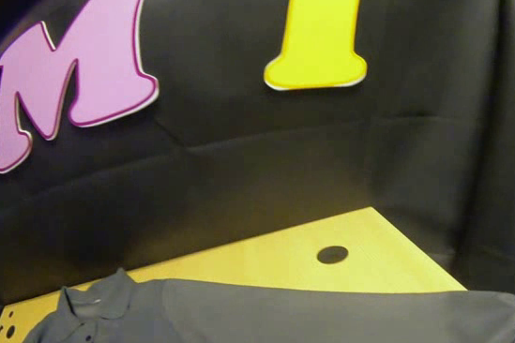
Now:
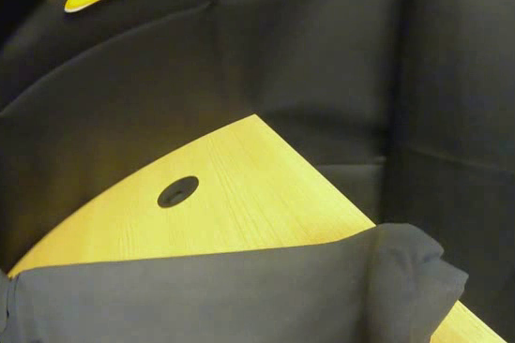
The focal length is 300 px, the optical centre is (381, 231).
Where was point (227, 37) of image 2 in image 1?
[368, 150]
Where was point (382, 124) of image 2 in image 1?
[457, 226]
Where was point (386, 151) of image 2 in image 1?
[457, 246]
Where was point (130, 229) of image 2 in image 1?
[302, 274]
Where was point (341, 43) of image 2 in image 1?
[439, 165]
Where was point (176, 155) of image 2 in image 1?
[317, 226]
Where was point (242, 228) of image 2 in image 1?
[395, 282]
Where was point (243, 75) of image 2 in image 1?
[372, 178]
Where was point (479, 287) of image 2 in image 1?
out of view
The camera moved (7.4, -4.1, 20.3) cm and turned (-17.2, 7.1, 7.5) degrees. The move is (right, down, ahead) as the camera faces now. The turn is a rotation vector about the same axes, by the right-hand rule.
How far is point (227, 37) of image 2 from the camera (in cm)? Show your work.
In image 1: (368, 150)
Lens distortion: too large to triangulate
Depth ≈ 26.7 cm
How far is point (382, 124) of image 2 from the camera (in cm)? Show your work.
In image 1: (457, 226)
Lens distortion: too large to triangulate
Depth ≈ 45.5 cm
